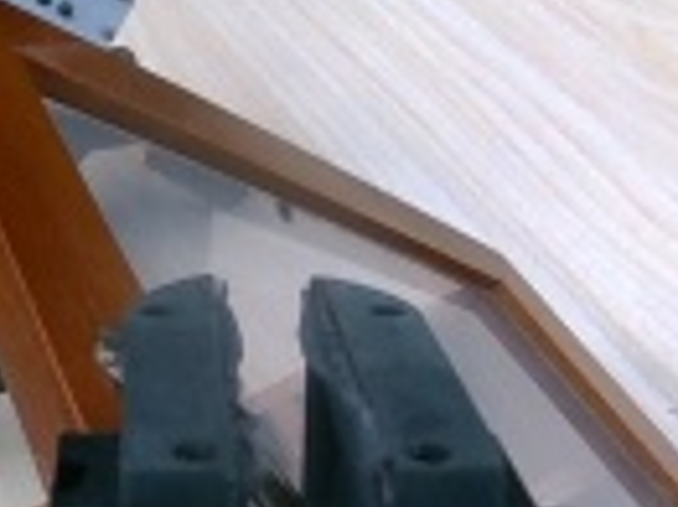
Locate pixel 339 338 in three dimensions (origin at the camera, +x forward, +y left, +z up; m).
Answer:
(0.101, 0.000, -0.008)

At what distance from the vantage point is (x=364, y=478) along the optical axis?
0.273 feet

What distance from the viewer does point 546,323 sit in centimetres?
33.9

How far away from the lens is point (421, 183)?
0.429 m

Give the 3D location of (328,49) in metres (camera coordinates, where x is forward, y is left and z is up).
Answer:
(0.489, 0.006, 0.087)

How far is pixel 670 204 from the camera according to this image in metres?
0.402

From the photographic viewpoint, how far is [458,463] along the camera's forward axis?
80 millimetres

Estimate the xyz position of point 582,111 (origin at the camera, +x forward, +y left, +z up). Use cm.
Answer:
(43.9, -8.8, 5.2)

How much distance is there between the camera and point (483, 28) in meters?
0.479

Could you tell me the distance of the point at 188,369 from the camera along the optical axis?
0.094 m

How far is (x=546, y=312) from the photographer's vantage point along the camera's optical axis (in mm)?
342

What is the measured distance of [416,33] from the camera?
1.588 ft
